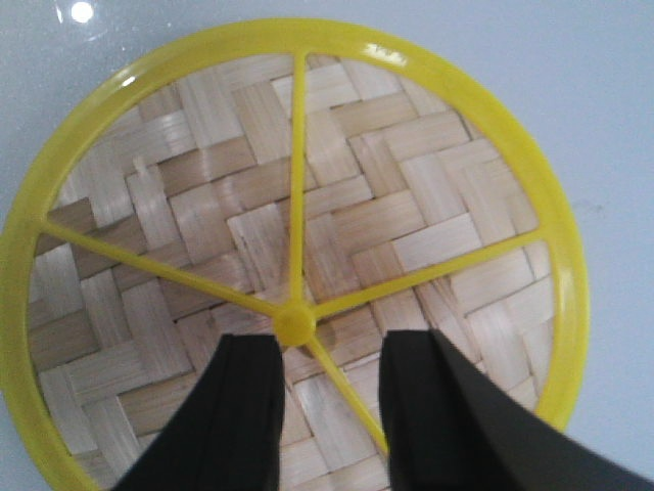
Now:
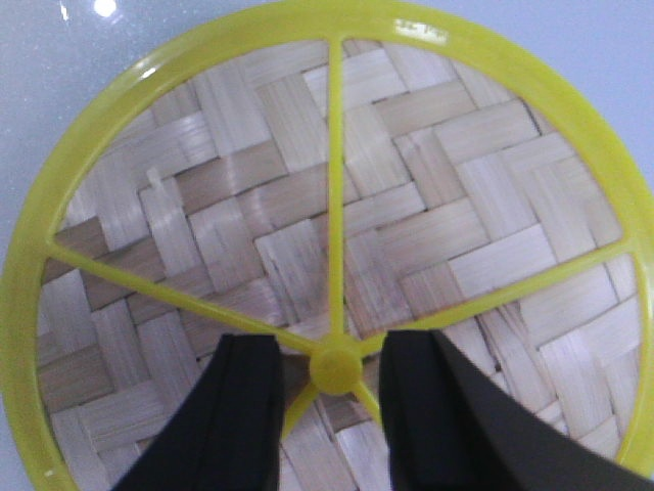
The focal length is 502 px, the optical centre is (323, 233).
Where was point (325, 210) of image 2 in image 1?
[288, 195]
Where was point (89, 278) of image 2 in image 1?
[79, 251]
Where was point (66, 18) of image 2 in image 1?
[62, 26]
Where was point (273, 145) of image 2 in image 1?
[244, 140]
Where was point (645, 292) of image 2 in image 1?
[557, 273]
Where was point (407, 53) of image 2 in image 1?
[361, 67]
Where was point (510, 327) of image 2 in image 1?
[442, 297]
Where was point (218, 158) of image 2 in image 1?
[196, 149]
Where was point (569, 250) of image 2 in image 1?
[493, 235]
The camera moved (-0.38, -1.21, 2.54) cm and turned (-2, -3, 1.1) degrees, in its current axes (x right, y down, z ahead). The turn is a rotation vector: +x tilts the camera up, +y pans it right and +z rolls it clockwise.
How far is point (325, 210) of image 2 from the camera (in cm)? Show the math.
Match in image 1: (288, 195)
Lens distortion: small
Corrected for the turn = (288, 195) rotated by (2, 3, -1.1) degrees = (313, 178)
Disparity in y = 178 - 210 = -32 px
Pixels from centre = 178 - 233 = -55 px
Depth = (focal length · move down - pixels from centre · move ahead) / disparity = (502 · (-1.21) - (-55) · 2.54) / (-32) = (-607.42 - (-139.7)) / (-32) = -467.72 / (-32) = 14.6 cm
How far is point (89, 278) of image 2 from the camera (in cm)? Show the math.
Match in image 1: (79, 251)
Lens distortion: small
Corrected for the turn = (79, 251) rotated by (2, 3, -1.1) degrees = (111, 238)
Disparity in y = 238 - 278 = -40 px
Pixels from centre = 238 - 233 = 5 px
Depth = (focal length · move down - pixels from centre · move ahead) / disparity = (502 · (-1.21) - 5 · 2.54) / (-40) = (-607.42 - 12.7) / (-40) = -620.12 / (-40) = 15.5 cm
